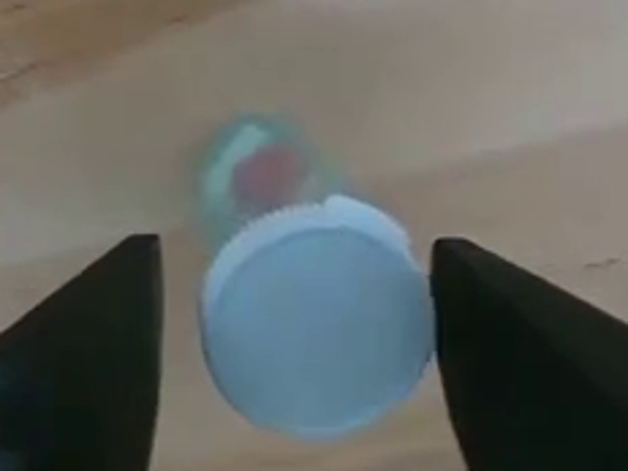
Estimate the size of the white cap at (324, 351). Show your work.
Real size ~ 2.7 cm
Edge pixels: (288, 207), (345, 435)
Size in the image = sqrt((345 - 288)**2 + (435 - 207)**2) = 235 px
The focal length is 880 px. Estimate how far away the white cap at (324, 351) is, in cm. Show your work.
Distance from the camera = focal length * real size / size in the image = 880 * 2.7 / 235 = 10.1 cm
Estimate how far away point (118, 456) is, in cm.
7.9
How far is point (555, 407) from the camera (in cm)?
7.4
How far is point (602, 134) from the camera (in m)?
0.163
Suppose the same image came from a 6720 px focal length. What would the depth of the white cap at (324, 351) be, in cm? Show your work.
Distance from the camera = focal length * real size / size in the image = 6720 * 2.7 / 235 = 77.2 cm
